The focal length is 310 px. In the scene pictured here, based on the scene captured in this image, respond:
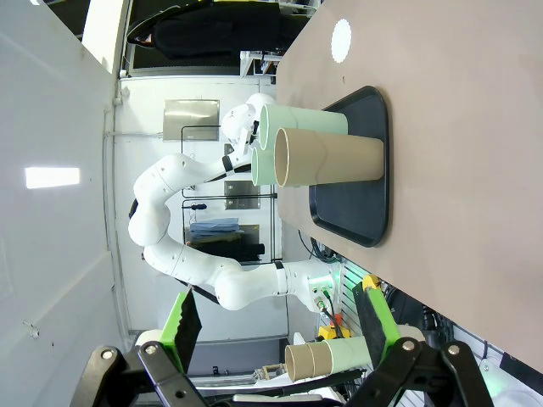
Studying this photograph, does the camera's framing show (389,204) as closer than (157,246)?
Yes

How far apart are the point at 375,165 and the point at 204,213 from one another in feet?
13.483

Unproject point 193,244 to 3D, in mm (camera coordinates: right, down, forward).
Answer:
(-1142, 456, 4359)

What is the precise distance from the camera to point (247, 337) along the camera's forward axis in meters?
4.934

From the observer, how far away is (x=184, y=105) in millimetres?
4401

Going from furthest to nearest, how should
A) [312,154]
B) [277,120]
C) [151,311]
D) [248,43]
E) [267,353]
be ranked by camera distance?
[267,353] → [151,311] → [248,43] → [277,120] → [312,154]

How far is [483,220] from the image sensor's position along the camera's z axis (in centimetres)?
26.6

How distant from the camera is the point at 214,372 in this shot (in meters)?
4.949

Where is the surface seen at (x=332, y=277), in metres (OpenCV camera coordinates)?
(0.191, 0.208, 0.967)

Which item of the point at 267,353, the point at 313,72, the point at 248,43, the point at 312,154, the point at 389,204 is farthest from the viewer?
the point at 267,353

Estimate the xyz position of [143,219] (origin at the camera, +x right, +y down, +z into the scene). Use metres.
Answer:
(-0.393, 0.018, 0.887)

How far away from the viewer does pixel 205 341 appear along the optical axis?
4774mm

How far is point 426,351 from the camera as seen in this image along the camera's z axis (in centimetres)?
10.1

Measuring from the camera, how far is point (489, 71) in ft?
0.762

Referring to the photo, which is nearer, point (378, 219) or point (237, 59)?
point (378, 219)

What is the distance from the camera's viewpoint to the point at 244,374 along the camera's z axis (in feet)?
16.372

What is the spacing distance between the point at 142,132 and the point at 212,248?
2.035 meters

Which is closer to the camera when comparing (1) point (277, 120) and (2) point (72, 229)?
(1) point (277, 120)

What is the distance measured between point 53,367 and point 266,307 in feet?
11.679

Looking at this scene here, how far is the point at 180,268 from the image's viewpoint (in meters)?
0.931

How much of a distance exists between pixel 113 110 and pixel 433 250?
4808 mm

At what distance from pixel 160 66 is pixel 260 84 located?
165.4cm

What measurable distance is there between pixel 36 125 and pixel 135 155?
229.3cm
